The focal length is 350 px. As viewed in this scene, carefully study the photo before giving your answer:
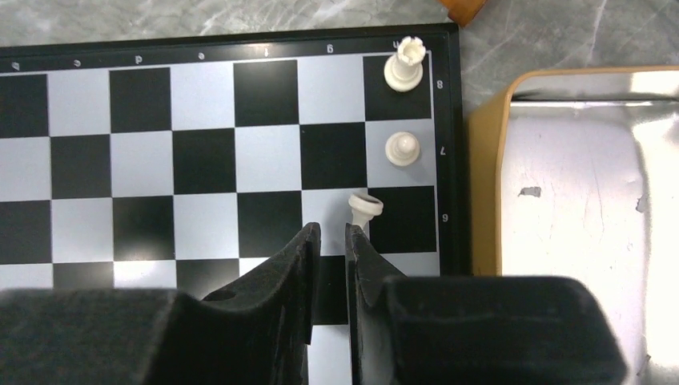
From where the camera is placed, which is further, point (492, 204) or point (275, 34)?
point (275, 34)

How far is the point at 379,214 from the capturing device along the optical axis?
0.16 metres

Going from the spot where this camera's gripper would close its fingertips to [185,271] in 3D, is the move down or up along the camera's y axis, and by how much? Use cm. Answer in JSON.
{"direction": "down", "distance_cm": 2.0}

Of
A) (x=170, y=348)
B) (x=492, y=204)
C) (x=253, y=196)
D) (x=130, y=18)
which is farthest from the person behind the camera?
(x=130, y=18)

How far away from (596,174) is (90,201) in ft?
0.83

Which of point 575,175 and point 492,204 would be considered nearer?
point 492,204

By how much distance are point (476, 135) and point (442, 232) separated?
0.05m

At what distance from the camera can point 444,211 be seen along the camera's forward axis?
16.4cm

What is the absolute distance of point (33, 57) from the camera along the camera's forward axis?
17.3 centimetres

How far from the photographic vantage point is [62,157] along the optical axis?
0.17m

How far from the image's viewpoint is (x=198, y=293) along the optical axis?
6.59 inches

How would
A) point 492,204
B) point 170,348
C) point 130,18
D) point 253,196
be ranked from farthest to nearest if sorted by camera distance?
point 130,18 → point 253,196 → point 492,204 → point 170,348

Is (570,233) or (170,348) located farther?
(570,233)

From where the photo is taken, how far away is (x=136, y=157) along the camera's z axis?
170 millimetres

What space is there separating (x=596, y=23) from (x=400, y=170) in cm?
13.1

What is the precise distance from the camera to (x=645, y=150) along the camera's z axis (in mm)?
173

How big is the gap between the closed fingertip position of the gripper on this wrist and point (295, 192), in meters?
0.03

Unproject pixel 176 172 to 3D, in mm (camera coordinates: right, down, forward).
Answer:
(-83, -9, 169)

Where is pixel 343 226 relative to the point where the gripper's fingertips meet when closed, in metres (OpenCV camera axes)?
(0.005, -0.002, 0.016)

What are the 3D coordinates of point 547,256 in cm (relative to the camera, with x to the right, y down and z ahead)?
(10.2, 3.3, 17.5)

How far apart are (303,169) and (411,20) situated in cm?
9.8

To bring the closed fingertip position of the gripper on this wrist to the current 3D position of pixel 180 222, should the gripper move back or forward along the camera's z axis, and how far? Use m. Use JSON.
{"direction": "forward", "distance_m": 0.019}

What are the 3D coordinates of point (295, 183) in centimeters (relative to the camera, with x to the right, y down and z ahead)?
(-2.4, -0.4, 16.6)

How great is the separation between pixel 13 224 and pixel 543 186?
0.877ft

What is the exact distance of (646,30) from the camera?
177mm

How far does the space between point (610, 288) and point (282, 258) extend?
17.1 centimetres

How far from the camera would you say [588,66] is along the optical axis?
17.8cm
